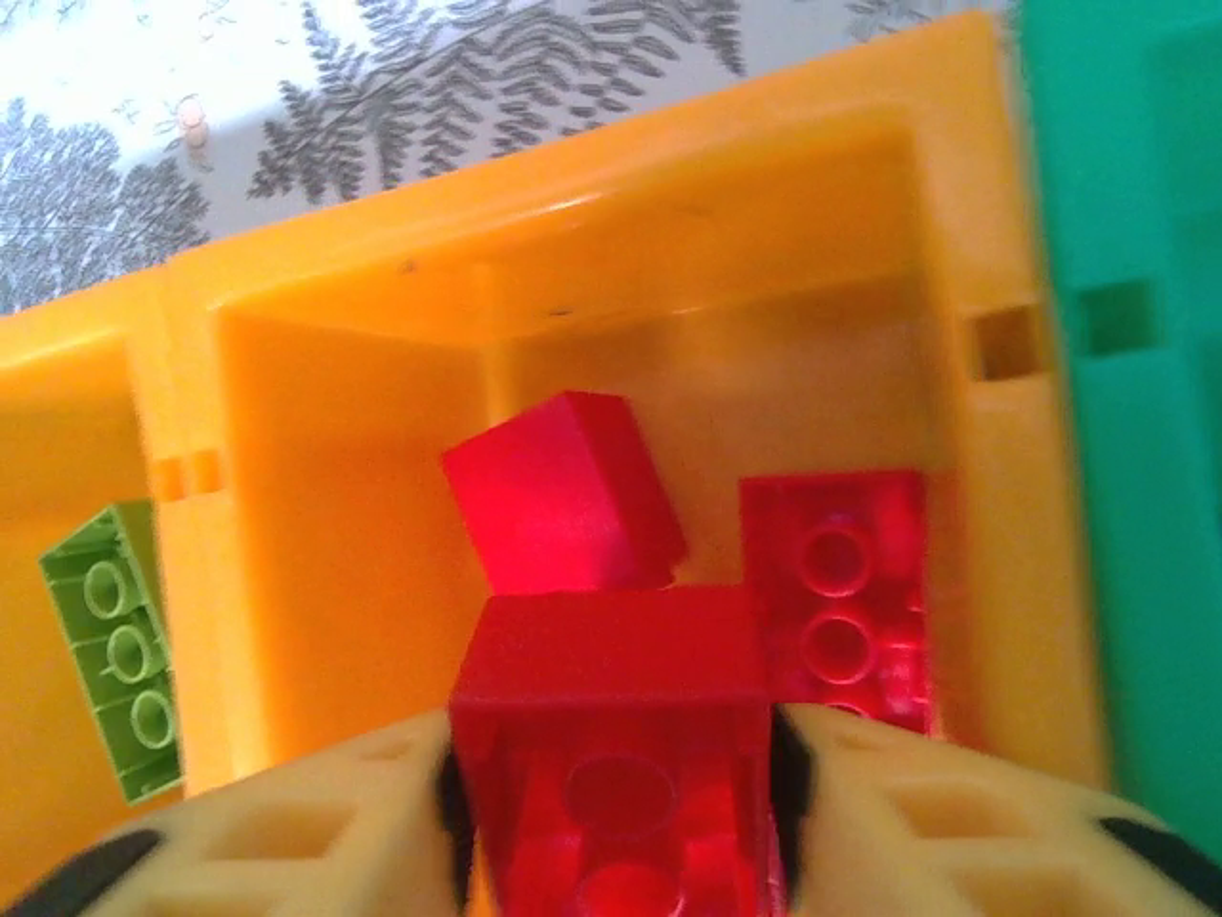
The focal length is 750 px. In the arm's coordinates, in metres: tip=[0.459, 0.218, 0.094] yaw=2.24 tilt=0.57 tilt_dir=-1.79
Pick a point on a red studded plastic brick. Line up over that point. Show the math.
Red studded plastic brick: pixel (611, 734)
Spot straight below the gripper: (626, 742)
Error right in the image ~ 0.004 m
Error up in the image ~ 0.006 m
Image right, in the arm's axes = (cos(yaw), sin(yaw)) = (cos(2.24), sin(2.24)) = (-0.620, 0.784)
Image up, in the arm's axes = (-sin(yaw), cos(yaw)) = (-0.784, -0.620)
Move = error right * image right + error up * image up = 0.004 * (-0.620, 0.784) + 0.006 * (-0.784, -0.620) = (-0.007, -0.001) m
Goal = tip + move = (0.459, 0.218) + (-0.007, -0.001) = (0.452, 0.217) m
Length of the move = sqrt((-0.007)**2 + (-0.001)**2) = 0.007 m
Already lined up (within 0.02 m)? 0.007 < 0.02, so yes
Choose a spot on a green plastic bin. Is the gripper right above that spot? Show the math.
Green plastic bin: pixel (1127, 383)
Spot straight below the gripper: (626, 742)
Error right in the image ~ 0.053 m
Error up in the image ~ 0.042 m
Image right, in the arm's axes = (cos(yaw), sin(yaw)) = (cos(2.24), sin(2.24)) = (-0.620, 0.784)
Image up, in the arm's axes = (-sin(yaw), cos(yaw)) = (-0.784, -0.620)
Move = error right * image right + error up * image up = 0.053 * (-0.620, 0.784) + 0.042 * (-0.784, -0.620) = (-0.066, 0.016) m
Goal = tip + move = (0.459, 0.218) + (-0.066, 0.016) = (0.393, 0.234) m
Length of the move = sqrt((-0.066)**2 + 0.016**2) = 0.068 m
Lined up (within 0.02 m)? 0.068 >= 0.02, so no
